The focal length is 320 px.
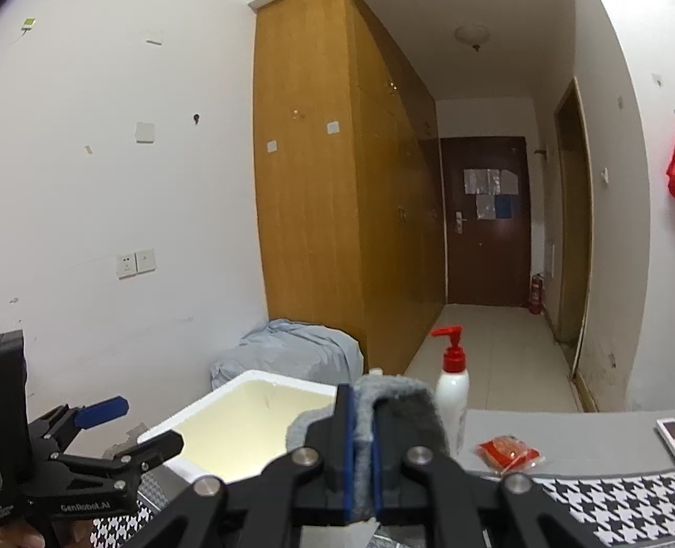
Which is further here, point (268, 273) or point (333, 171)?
point (268, 273)

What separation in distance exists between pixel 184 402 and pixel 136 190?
35.71 inches

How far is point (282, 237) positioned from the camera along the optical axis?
5.330ft

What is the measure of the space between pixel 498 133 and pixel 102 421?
399.6 cm

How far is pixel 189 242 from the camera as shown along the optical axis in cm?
128.2

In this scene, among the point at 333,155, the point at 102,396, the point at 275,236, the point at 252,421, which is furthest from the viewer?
the point at 275,236

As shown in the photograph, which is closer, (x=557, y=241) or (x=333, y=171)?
(x=333, y=171)

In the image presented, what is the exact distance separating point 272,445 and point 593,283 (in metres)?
1.954

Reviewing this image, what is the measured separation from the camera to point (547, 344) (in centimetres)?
226.3

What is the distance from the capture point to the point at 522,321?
2.885 meters

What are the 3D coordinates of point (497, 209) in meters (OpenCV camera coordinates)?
(1.806, -0.790, 3.300)

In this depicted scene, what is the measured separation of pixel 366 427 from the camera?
0.300 ft

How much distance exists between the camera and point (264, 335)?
160.0 centimetres

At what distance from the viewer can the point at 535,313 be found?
3.020 meters

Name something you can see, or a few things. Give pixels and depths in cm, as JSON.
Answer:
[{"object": "box", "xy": [256, 382], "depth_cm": 33.9}, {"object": "grey sock", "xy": [407, 390], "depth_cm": 11.2}, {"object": "white pump bottle", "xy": [451, 384], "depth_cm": 32.8}, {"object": "red packet", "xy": [509, 452], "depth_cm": 32.5}]

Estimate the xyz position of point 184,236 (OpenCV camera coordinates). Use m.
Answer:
(-0.656, -0.173, 1.256)

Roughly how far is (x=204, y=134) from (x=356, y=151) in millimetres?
716

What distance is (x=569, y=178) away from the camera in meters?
1.994
